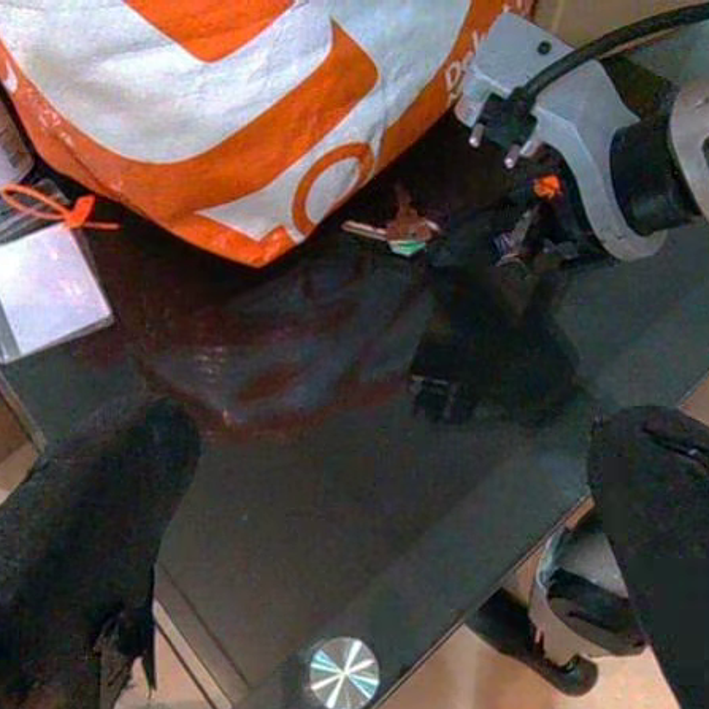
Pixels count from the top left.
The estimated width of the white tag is 5.1 centimeters.
